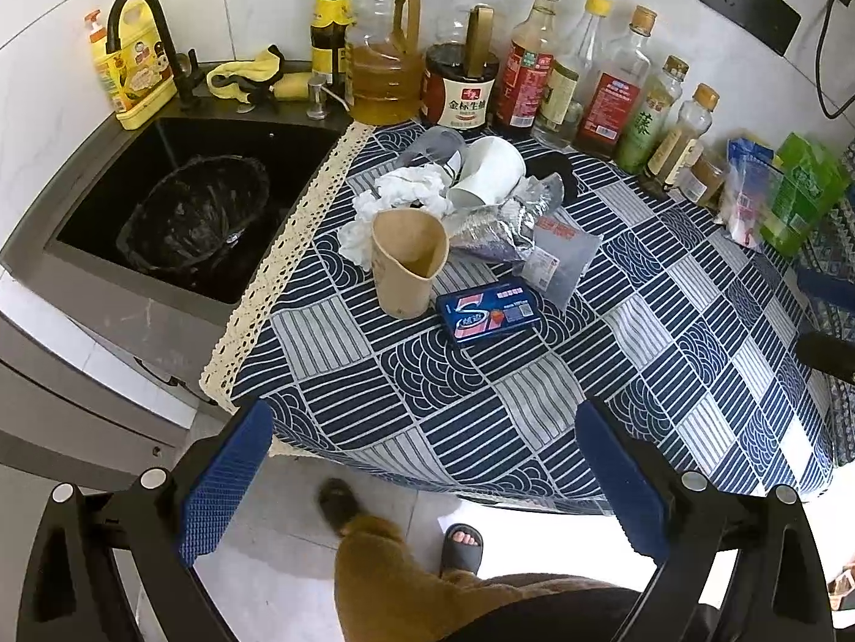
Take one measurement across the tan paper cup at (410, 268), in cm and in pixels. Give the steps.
Actual size ≈ 9.5 cm
Edges: (410, 208), (410, 318)
Apparent size = 318 − 208 = 110 px
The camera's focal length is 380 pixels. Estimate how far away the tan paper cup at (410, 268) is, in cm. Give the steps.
Depth = focal length × actual size ÷ apparent size = 380 × 9.5 ÷ 110 = 32.8 cm
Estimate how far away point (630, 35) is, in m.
0.358
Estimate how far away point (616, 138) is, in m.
0.476
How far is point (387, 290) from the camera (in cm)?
31.5
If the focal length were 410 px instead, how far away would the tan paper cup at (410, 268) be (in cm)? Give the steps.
Depth = focal length × actual size ÷ apparent size = 410 × 9.5 ÷ 110 = 35.4 cm
